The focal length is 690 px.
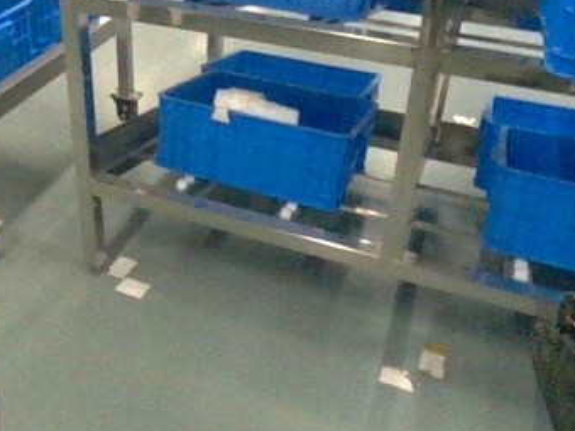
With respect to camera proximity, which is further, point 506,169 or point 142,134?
point 142,134

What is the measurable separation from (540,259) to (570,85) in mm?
435

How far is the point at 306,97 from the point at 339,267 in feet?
1.363

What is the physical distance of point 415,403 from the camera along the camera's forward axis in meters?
1.370

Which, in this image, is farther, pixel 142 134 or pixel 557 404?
pixel 142 134

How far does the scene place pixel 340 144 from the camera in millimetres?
1329

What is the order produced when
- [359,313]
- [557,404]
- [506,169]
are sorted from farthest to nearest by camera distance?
[359,313] > [506,169] > [557,404]

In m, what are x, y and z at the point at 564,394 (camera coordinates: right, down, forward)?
(0.039, 0.026, 0.105)

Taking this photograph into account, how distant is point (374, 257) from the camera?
129.0cm

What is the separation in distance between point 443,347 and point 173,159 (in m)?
0.693

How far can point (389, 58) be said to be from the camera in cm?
107.1

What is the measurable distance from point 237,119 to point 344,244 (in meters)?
0.328

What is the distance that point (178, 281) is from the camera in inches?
62.41

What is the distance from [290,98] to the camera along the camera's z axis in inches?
63.61

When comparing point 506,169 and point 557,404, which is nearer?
point 557,404

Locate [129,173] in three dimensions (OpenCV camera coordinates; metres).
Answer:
(-0.381, -0.101, 1.616)

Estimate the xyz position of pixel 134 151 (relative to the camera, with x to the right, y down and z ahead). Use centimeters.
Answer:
(-36.5, -15.3, 159.8)

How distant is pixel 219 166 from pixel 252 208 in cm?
14.3

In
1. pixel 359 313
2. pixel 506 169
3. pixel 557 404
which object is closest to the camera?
pixel 557 404

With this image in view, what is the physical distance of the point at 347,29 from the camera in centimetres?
109.4

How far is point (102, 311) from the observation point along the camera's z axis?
1.485 metres

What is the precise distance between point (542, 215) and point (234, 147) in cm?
59.2

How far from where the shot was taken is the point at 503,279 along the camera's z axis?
1.274m
